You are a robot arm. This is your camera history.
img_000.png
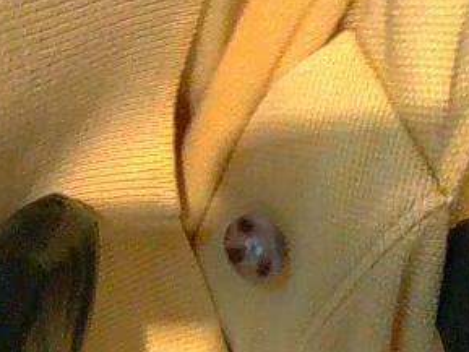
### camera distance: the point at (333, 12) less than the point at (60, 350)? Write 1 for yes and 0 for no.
0

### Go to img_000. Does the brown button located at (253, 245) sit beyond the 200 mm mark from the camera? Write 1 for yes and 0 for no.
0

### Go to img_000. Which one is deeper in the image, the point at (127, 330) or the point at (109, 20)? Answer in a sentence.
Measured from the camera, the farther of the point at (109, 20) and the point at (127, 330) is the point at (127, 330).

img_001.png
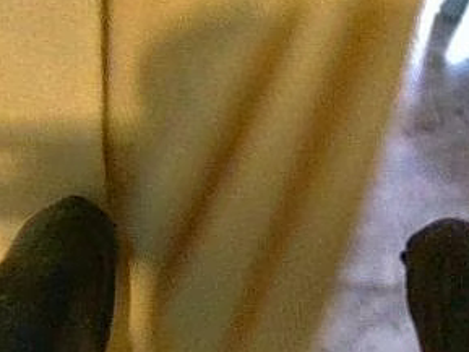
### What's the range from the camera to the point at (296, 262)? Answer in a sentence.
Measured from the camera, the point at (296, 262) is 102 mm away.

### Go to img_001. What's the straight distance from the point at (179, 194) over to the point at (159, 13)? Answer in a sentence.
The estimated distance from the point at (159, 13) to the point at (179, 194) is 26 mm.

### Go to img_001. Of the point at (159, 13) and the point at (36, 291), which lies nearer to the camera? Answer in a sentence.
Between the point at (159, 13) and the point at (36, 291), the one more in the foreground is the point at (36, 291).

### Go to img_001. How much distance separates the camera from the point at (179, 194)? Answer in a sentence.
The distance from the camera to the point at (179, 194) is 96 mm.

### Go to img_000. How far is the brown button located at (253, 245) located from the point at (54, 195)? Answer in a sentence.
The actual distance between the brown button located at (253, 245) and the point at (54, 195) is close to 33 mm.

